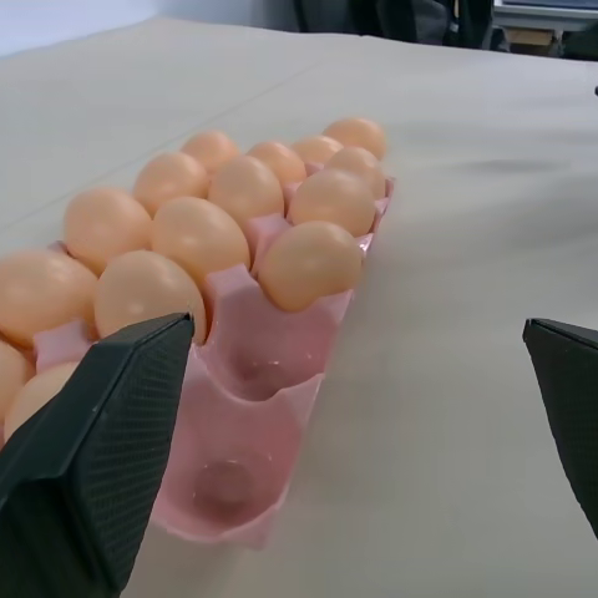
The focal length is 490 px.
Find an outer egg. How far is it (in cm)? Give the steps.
Location: (314, 261)
Opposite edges: (261, 284), (356, 243)
Apparent span = sqrt((356 - 261)^2 + (284 - 243)^2) = 103 px
Actual span: about 3.9 cm
Depth = focal length * actual span / apparent span = 490 * 3.9 / 103 = 18.6 cm
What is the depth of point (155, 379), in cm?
8.0
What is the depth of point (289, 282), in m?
0.177
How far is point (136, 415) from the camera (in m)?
0.072
